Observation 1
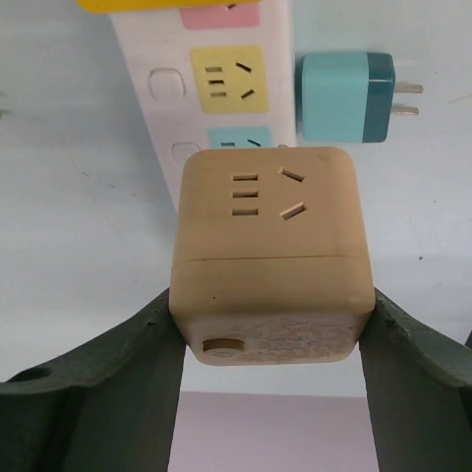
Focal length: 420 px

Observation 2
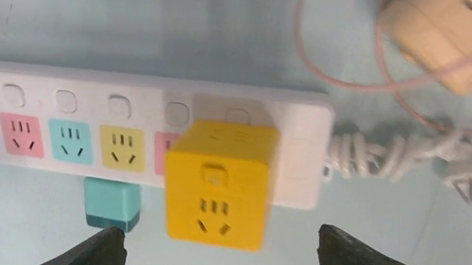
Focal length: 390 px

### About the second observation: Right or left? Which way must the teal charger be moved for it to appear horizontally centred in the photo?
right

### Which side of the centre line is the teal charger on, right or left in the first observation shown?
right

